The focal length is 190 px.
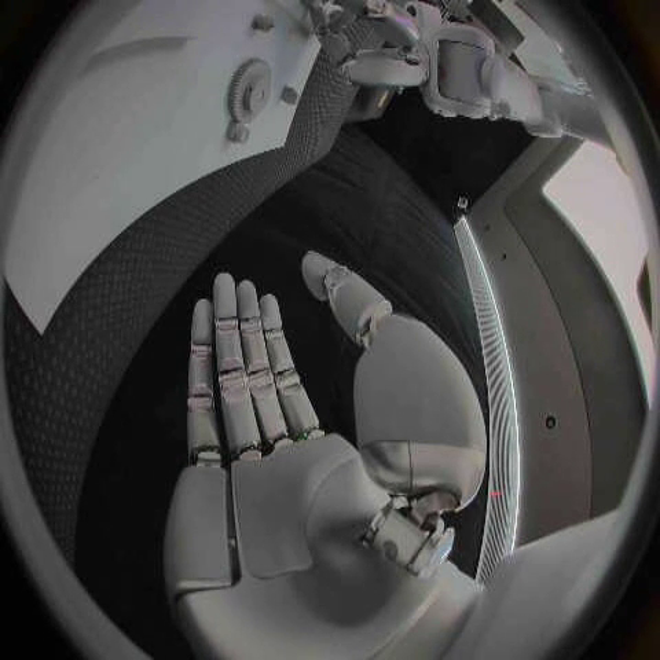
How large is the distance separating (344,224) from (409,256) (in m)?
0.60

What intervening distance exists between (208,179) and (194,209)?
0.03 m

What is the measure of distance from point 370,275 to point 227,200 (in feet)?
2.88

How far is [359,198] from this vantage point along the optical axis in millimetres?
1260

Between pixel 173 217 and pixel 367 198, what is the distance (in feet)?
4.89

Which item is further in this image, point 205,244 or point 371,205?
point 371,205

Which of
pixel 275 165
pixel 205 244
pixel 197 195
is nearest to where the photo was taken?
pixel 197 195

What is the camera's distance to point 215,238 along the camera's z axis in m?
0.25

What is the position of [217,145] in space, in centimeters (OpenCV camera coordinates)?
(-11.6, -16.1, 14.1)

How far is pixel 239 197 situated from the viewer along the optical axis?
0.832ft

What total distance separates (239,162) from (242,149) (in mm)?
20

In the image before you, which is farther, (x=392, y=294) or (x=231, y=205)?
(x=392, y=294)

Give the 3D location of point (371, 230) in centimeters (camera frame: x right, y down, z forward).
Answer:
(32.4, -54.7, 117.2)

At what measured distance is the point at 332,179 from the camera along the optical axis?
1.19 m

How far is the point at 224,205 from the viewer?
8.92 inches

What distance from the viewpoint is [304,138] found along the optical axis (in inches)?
13.27

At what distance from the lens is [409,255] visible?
4.295 ft

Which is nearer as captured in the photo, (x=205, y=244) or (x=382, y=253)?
(x=205, y=244)

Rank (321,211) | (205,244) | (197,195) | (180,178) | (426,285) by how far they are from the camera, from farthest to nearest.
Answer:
(426,285) > (321,211) > (205,244) > (197,195) > (180,178)

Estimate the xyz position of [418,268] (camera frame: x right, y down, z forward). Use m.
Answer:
(0.736, -0.383, 1.308)

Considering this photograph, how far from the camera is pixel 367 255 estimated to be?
41.51 inches

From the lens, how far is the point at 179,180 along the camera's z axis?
12.2 centimetres

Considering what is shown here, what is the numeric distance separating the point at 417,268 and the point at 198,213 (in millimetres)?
1440
